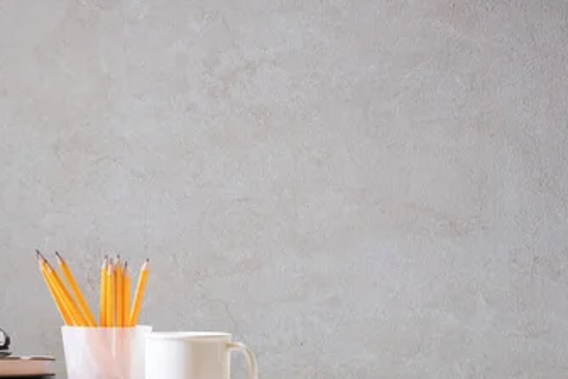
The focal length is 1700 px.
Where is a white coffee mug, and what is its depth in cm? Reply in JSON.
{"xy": [193, 371], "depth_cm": 175.7}
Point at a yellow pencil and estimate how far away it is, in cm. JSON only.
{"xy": [75, 290], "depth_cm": 185.0}
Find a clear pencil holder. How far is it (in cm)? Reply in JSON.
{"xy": [105, 368], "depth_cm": 183.0}
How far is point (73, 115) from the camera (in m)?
2.002
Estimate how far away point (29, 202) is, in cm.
199.8
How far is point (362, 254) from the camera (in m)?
1.978
